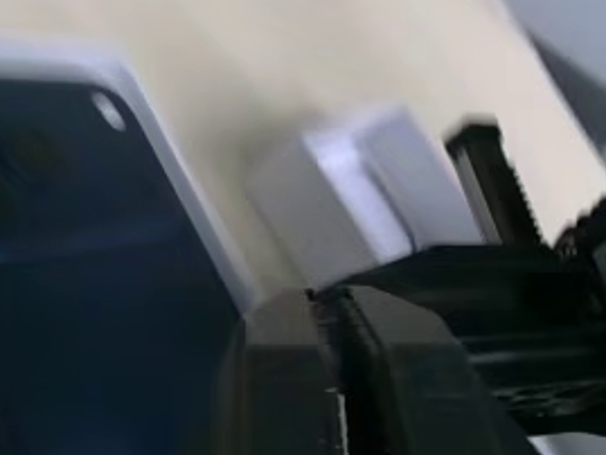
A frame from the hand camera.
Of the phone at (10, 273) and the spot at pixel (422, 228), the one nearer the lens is the phone at (10, 273).
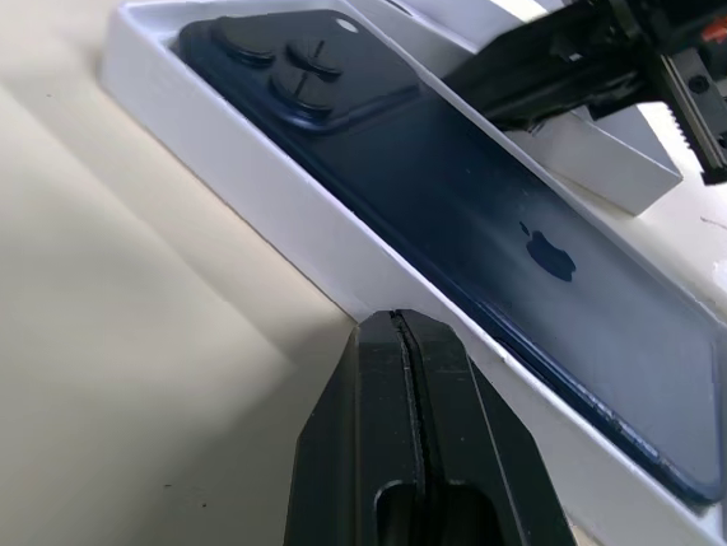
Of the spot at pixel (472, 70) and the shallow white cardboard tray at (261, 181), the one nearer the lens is the shallow white cardboard tray at (261, 181).
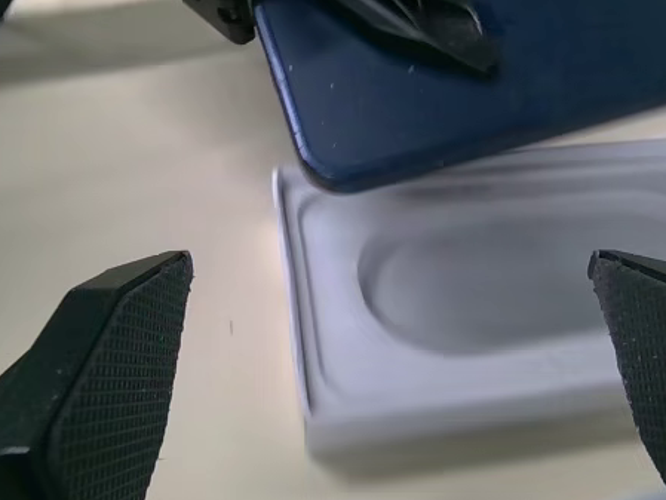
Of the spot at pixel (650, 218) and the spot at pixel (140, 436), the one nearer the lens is the spot at pixel (140, 436).
